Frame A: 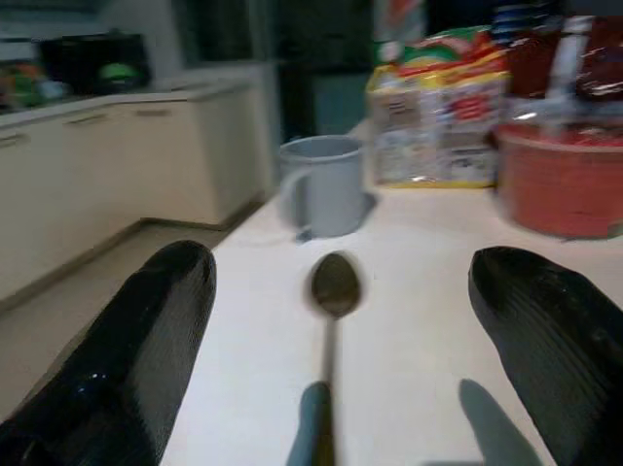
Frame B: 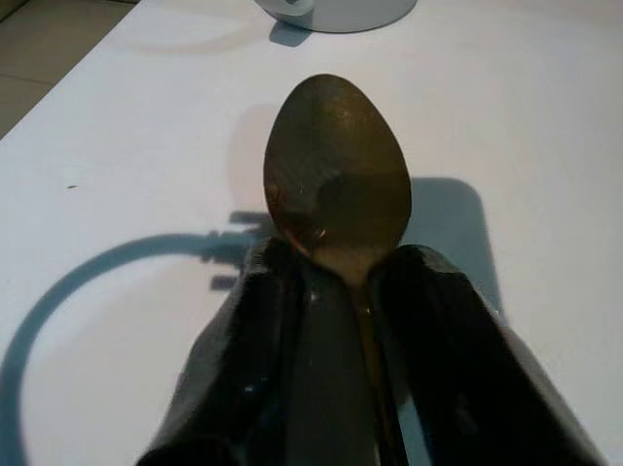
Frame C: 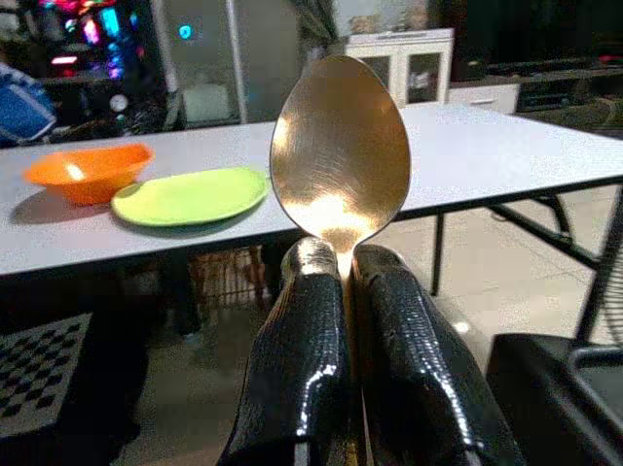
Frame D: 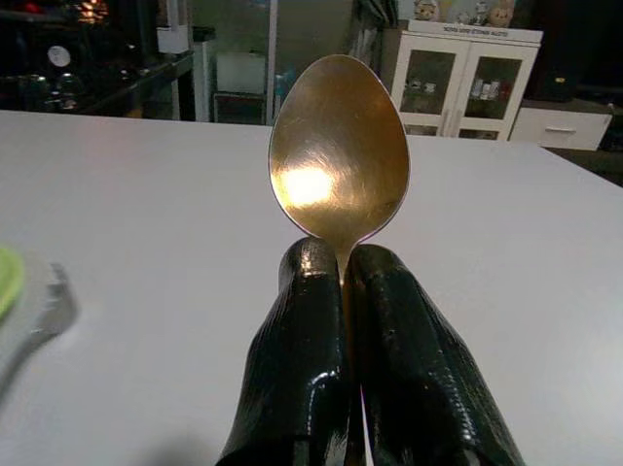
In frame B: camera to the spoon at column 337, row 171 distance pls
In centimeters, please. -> 11.6 cm
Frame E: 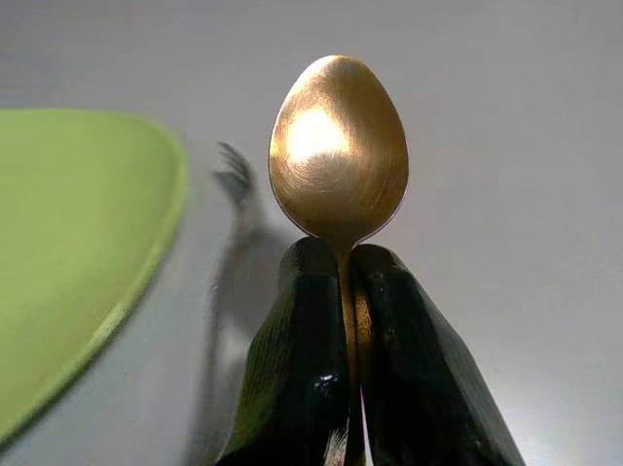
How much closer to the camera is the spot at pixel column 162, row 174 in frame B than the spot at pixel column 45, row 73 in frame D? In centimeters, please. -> 80.7 cm
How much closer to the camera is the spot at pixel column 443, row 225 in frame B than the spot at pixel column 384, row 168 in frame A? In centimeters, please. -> 34.9 cm
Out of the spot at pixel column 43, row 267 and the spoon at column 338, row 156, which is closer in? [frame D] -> the spoon at column 338, row 156
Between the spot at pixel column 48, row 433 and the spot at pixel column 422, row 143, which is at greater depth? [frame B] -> the spot at pixel column 422, row 143
